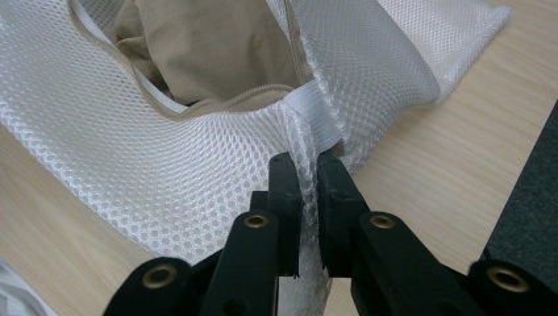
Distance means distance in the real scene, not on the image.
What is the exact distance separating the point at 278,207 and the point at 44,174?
0.38m

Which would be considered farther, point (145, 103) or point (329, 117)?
point (145, 103)

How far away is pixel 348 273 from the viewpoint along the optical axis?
0.08 m

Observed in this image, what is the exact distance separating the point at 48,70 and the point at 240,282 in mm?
207

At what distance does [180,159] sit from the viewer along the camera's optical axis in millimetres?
163

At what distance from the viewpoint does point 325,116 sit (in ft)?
0.41

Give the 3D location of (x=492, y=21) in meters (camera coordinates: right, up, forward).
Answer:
(0.241, 0.153, 0.319)

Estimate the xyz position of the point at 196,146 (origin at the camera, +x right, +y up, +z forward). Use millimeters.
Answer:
(-48, 6, 167)

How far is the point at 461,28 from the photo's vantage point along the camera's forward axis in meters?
0.32

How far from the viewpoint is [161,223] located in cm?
12.8

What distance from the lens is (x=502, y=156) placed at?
0.943ft

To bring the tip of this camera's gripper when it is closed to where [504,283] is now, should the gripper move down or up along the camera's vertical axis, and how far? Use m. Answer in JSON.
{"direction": "down", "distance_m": 0.017}

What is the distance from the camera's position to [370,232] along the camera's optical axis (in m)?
0.07

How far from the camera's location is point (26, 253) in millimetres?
307

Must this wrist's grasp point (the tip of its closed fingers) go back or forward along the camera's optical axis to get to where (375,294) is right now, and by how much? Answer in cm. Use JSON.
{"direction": "back", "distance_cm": 5.1}

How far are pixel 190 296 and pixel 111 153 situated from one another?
5.22 inches

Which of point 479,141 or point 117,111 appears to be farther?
point 479,141

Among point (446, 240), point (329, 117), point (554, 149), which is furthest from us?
point (554, 149)

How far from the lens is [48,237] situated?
309mm

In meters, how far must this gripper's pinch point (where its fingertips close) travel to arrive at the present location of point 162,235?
0.07

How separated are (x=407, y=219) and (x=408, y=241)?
24.2 centimetres

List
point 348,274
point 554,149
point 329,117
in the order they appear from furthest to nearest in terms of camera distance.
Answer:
1. point 554,149
2. point 329,117
3. point 348,274

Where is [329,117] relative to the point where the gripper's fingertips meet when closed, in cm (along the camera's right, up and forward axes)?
(1.4, 2.4, 1.4)

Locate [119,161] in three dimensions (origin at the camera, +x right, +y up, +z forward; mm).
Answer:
(-88, -2, 157)

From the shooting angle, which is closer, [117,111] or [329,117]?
[329,117]

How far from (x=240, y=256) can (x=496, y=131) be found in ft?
1.11

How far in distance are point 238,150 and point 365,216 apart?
0.09m
